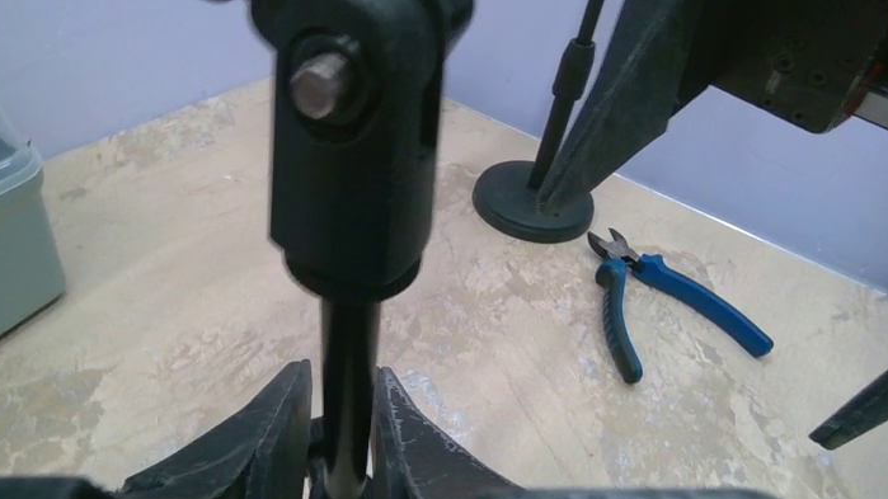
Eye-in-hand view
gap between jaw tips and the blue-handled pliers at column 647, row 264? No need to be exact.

0.37 meters, roughly.

